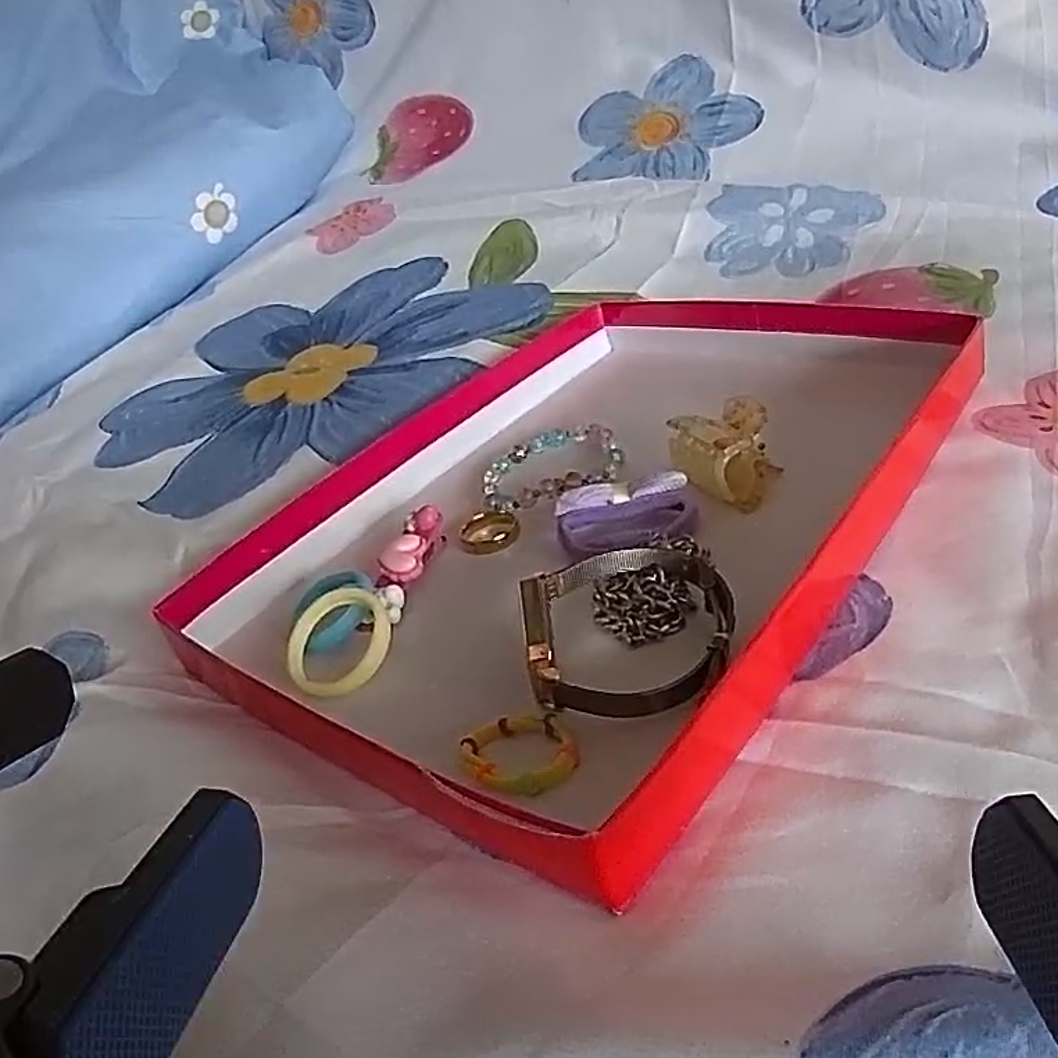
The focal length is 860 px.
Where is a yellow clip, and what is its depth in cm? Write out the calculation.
Location: (719, 453)
Edge pixels: (715, 418), (737, 508)
Apparent size = √((737 - 715)² + (508 - 418)²) = 93 px
Real size ≈ 3.4 cm
Depth = focal length × real size / apparent size = 860 × 3.4 / 93 = 31.4 cm
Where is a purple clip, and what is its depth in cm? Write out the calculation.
Location: (604, 515)
Edge pixels: (556, 524), (696, 501)
Apparent size = √((696 - 556)² + (524 - 501)²) = 142 px
Real size ≈ 4.9 cm
Depth = focal length × real size / apparent size = 860 × 4.9 / 142 = 29.7 cm
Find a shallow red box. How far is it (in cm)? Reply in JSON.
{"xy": [867, 390], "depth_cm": 34.9}
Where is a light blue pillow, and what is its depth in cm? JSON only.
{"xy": [10, 127], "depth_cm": 60.9}
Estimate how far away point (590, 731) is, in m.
0.22
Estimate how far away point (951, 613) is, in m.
0.23
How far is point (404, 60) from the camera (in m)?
0.68
